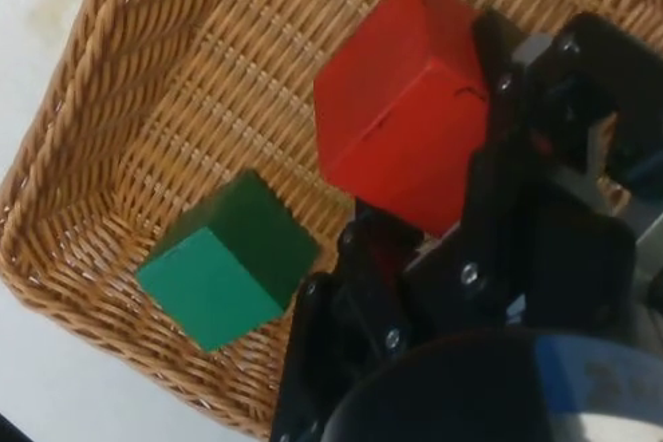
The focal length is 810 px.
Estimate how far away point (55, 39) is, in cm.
37.4
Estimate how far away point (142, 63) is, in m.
0.324
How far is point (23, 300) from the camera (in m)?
0.374
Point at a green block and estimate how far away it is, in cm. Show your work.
Position in the image: (228, 265)
Edge pixels: (175, 321), (287, 209)
Size in the image = sqrt((287 - 175)^2 + (321 - 209)^2) = 158 px
Physical size ≈ 6.9 cm
Depth = focal length * physical size / size in the image = 810 * 6.9 / 158 = 35.4 cm
